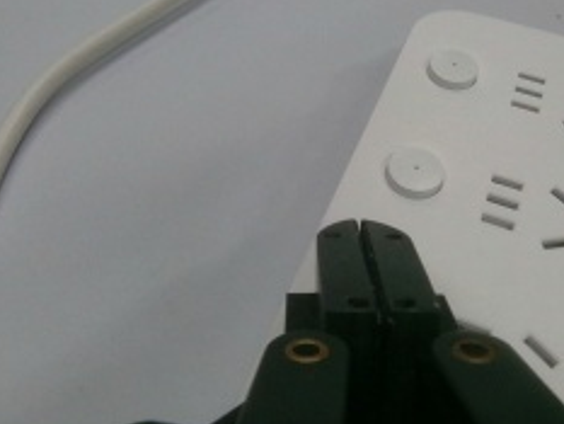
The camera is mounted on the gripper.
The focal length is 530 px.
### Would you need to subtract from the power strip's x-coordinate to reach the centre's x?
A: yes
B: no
A

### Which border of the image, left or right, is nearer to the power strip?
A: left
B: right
B

